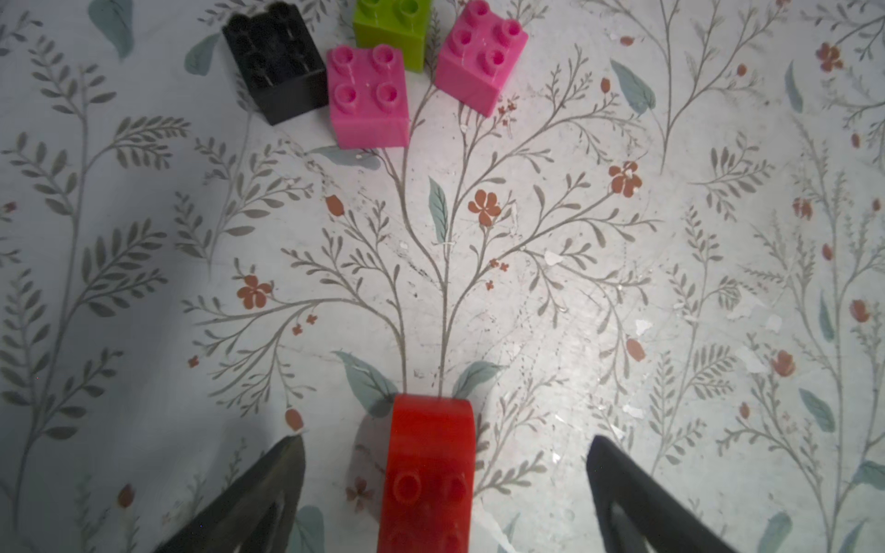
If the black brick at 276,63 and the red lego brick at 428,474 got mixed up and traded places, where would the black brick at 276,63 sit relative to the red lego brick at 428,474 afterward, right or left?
right

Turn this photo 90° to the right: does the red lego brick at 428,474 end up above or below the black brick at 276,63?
below

